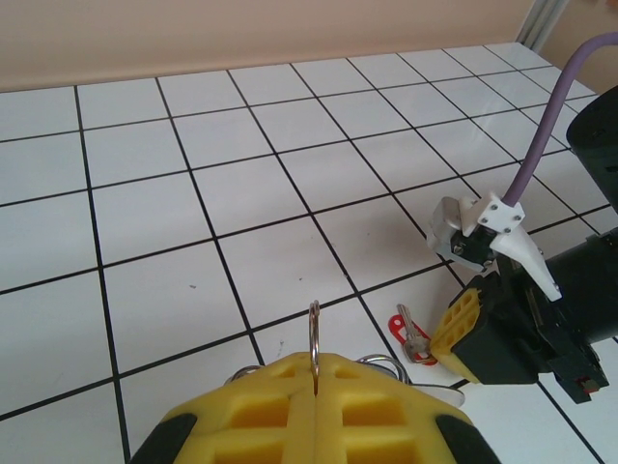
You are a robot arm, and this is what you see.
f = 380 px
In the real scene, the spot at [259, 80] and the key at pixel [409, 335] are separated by 41.3 cm, point to point.
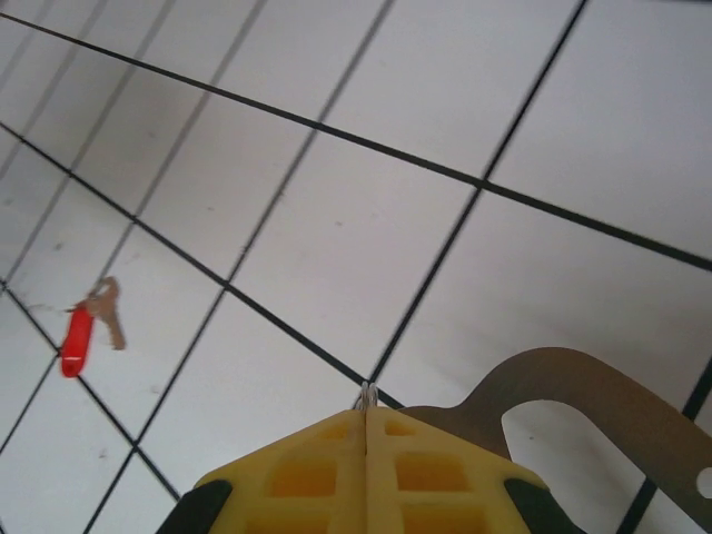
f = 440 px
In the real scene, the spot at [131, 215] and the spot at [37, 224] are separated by 11.1 cm, point to point.
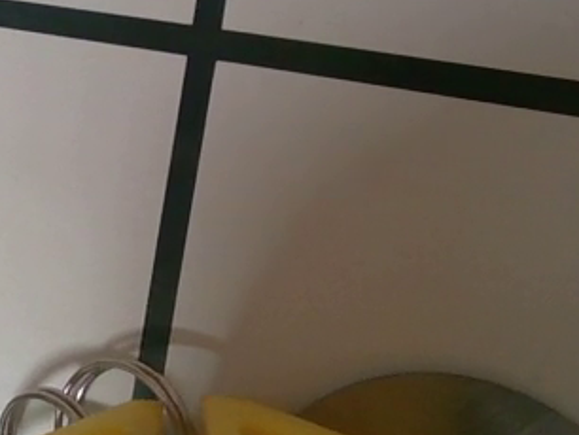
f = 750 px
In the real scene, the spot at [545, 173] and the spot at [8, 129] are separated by 6.9 cm, point to point.
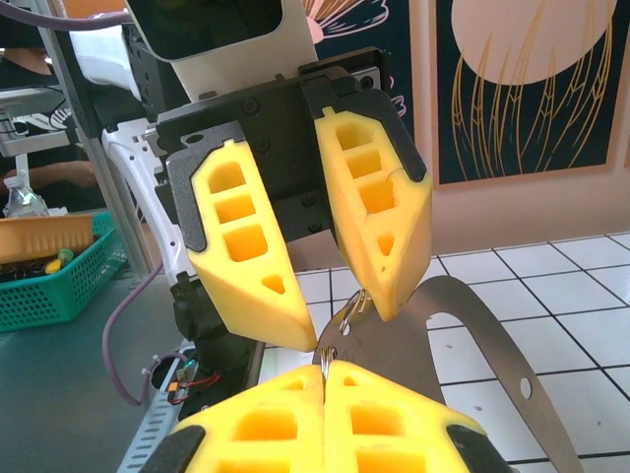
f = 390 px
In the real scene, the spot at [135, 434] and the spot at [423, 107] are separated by 65.5 cm, point to point.
